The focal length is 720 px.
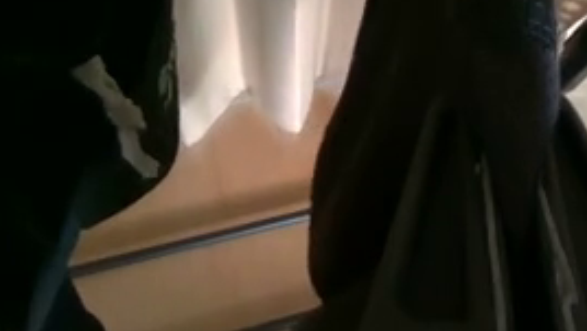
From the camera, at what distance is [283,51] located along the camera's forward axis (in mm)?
988

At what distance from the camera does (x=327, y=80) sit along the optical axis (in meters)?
1.242

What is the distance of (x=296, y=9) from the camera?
0.837 metres

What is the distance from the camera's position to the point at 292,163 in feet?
4.157

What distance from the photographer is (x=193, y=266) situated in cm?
119.8

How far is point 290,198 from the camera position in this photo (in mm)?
1244

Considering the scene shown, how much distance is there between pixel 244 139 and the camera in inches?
50.23

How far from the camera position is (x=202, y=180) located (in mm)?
1248
